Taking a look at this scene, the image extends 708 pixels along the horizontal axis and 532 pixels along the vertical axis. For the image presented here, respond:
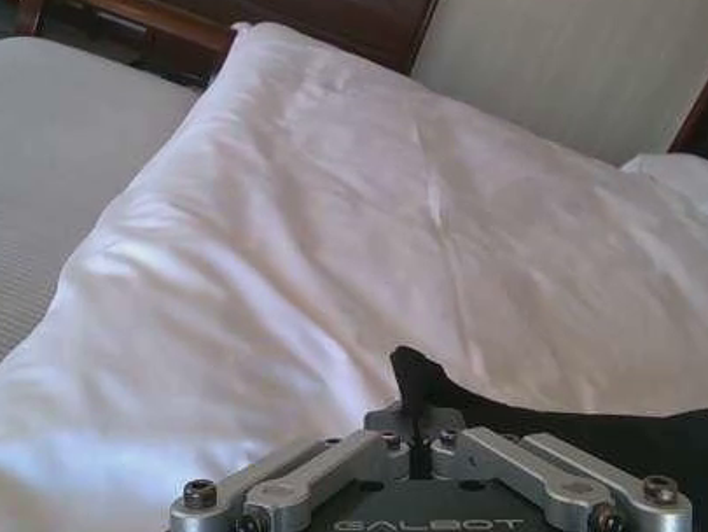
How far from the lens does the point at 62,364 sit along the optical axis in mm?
384

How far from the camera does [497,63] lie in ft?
11.754

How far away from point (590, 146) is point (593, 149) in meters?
0.032

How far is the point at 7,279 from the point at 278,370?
0.419m

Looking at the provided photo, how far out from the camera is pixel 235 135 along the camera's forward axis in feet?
2.755

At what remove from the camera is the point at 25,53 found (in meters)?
1.380

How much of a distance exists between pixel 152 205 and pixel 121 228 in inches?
1.58

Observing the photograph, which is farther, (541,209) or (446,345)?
(541,209)

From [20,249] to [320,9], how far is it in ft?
8.265

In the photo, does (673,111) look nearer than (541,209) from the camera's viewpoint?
No

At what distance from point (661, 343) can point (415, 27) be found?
2594 millimetres

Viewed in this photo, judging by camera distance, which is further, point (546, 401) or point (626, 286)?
point (626, 286)

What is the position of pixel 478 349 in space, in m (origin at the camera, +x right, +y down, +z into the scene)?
(0.100, 0.067, 0.556)

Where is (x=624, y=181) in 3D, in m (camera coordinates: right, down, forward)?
(0.625, -0.195, 1.572)

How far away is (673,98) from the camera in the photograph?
12.028ft

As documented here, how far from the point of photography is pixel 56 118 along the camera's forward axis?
1142 millimetres

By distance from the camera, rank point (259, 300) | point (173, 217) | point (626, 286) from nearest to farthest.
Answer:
point (259, 300), point (173, 217), point (626, 286)

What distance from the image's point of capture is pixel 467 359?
21.14 inches

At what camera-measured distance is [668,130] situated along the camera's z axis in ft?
12.274

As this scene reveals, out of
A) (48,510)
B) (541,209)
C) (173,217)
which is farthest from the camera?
(541,209)

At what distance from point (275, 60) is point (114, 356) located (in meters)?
1.000

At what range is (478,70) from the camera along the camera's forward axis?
3600mm

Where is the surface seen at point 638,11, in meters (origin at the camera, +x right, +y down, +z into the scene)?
(1.460, -1.304, 3.477)
